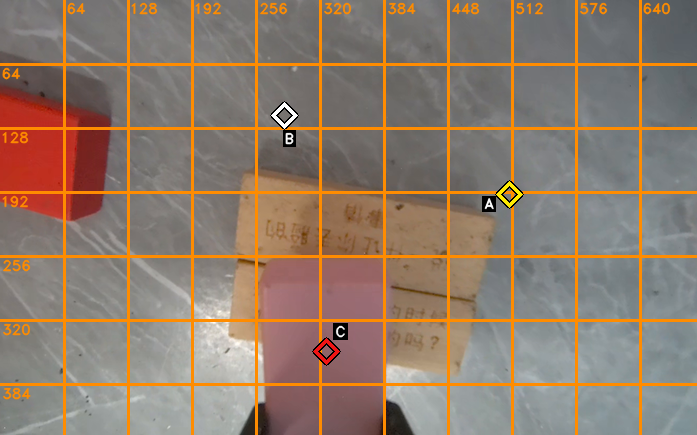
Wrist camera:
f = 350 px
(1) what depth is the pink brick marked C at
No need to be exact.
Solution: 8 cm.
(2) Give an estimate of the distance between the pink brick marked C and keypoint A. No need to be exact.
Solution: 8 cm.
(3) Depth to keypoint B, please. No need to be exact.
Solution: 11 cm.
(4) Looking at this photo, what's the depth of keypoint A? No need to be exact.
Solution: 12 cm.
